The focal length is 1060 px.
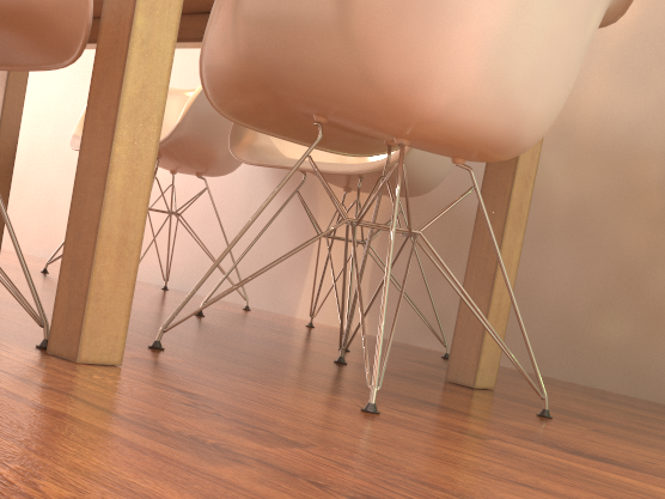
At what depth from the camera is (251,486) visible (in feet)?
2.83

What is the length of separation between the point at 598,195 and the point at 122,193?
1734 mm

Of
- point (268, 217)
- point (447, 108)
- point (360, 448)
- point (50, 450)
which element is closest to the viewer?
point (50, 450)

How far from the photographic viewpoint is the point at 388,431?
131 cm

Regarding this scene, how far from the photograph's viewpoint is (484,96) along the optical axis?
1.60 meters

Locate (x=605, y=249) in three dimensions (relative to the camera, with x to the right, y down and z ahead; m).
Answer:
(0.73, 0.00, 2.82)

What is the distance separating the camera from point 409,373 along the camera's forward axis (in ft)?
7.18

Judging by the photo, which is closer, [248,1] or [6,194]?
[248,1]

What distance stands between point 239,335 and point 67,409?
132 cm

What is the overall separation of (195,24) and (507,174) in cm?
111

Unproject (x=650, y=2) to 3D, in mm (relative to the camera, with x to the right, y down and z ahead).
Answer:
(832, -642, 2839)

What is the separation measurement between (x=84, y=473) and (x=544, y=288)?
7.42ft

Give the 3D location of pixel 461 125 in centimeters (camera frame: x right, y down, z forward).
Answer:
(19, -19, 162)

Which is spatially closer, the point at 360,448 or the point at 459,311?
the point at 360,448

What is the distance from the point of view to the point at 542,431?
161cm

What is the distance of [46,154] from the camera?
4687 millimetres

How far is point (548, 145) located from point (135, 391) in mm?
1969

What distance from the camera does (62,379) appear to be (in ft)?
4.11

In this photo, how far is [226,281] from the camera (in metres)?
3.80

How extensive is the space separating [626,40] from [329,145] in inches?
46.8

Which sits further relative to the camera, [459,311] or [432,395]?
[459,311]

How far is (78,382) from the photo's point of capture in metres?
1.26

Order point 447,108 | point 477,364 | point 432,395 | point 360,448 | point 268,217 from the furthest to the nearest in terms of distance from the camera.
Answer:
point 268,217 > point 477,364 > point 432,395 > point 447,108 > point 360,448
